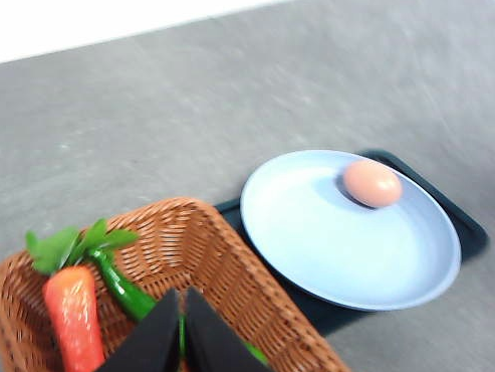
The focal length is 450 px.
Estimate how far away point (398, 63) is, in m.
0.732
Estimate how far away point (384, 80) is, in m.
0.692
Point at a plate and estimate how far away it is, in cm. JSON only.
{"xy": [356, 255], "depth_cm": 44.6}
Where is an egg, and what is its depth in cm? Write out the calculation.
Position in the image: (372, 184)
Edges: (362, 203), (382, 164)
Span in the image = √((382 - 362)² + (203 - 164)²) = 44 px
Actual span ≈ 4.6 cm
Depth = focal length · actual span / span in the image = 450 · 4.6 / 44 = 47.0 cm
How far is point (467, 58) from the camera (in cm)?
75.2
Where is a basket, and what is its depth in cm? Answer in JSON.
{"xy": [187, 245], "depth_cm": 41.6}
